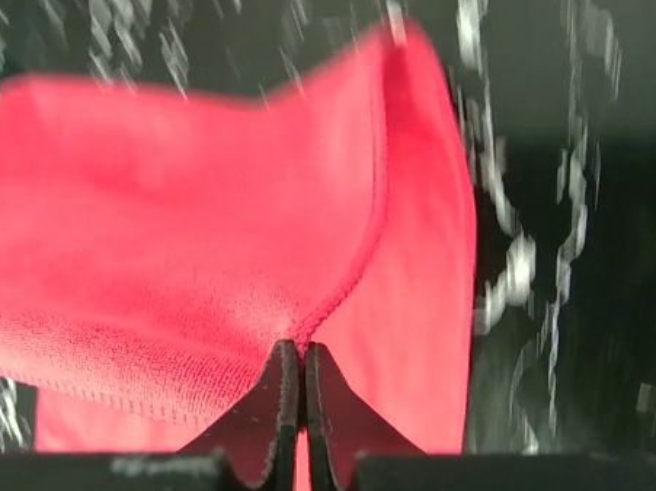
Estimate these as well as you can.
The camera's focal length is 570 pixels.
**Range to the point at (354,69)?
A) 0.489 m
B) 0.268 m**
B

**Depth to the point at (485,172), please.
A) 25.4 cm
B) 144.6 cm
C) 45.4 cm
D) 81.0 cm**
A

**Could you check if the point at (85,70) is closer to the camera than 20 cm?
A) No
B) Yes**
A

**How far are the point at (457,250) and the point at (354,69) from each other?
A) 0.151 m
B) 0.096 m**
B

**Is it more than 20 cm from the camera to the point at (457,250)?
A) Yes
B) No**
A

